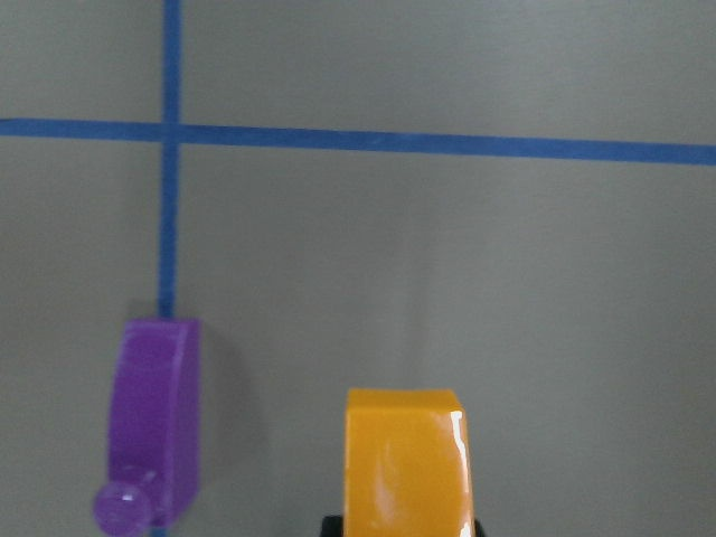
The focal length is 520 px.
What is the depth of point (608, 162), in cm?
26.1
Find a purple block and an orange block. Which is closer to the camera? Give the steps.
Purple block: pixel (152, 486), depth: about 23.6 cm
Orange block: pixel (408, 486), depth: about 13.5 cm
Depths: 13.5 < 23.6
Closer to the camera: orange block
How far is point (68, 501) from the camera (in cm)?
28.5
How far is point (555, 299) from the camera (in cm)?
26.5
